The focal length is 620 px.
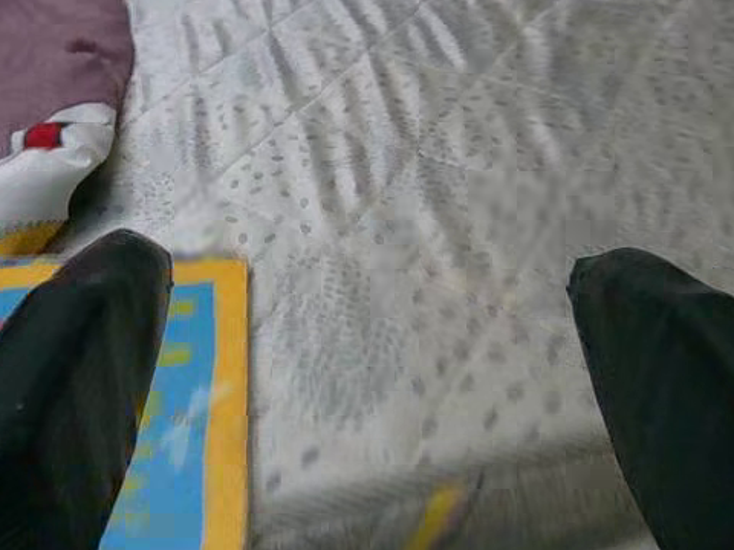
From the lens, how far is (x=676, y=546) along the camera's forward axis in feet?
0.265

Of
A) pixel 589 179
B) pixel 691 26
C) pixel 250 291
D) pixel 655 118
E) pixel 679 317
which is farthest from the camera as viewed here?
pixel 691 26

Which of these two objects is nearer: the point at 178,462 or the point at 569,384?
the point at 178,462

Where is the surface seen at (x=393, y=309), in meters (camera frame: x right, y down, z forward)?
(0.013, 0.017, 0.318)

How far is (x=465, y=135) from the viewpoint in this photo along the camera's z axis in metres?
0.416

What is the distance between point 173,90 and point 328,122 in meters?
0.125

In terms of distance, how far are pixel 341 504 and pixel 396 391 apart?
5.7cm

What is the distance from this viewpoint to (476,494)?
26.4 cm

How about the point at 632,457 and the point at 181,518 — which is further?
the point at 181,518

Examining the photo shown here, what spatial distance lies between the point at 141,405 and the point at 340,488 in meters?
0.183

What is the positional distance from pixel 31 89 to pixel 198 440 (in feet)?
0.900

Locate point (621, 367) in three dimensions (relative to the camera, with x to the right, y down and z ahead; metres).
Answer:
(0.035, 0.013, 0.091)

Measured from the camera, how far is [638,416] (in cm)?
8.8

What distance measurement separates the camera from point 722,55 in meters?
0.484

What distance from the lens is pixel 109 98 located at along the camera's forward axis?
1.332ft

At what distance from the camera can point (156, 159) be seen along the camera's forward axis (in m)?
0.398

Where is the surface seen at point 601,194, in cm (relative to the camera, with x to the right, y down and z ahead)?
(13.8, -4.8, 37.8)

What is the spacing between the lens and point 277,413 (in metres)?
0.279

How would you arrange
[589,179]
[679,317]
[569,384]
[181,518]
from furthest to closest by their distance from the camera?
[589,179] > [569,384] > [181,518] > [679,317]

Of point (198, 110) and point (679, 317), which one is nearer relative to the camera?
point (679, 317)

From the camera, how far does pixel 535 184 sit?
383 millimetres

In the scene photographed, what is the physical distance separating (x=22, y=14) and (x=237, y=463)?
434mm

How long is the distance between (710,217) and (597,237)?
0.225ft
